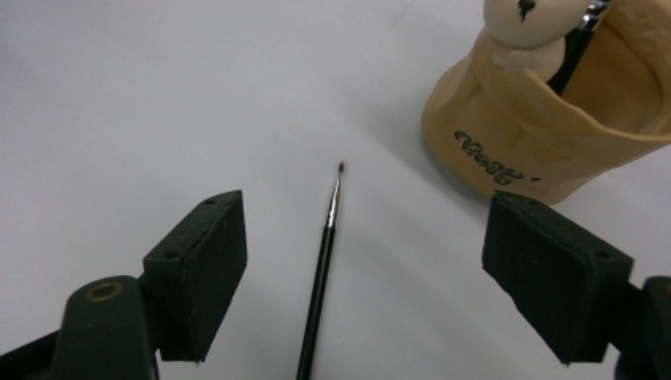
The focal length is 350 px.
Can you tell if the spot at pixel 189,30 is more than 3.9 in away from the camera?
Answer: Yes.
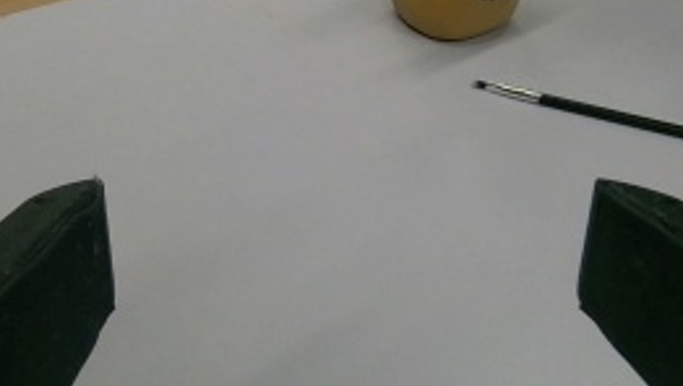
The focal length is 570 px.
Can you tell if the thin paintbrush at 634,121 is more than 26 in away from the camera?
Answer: No.
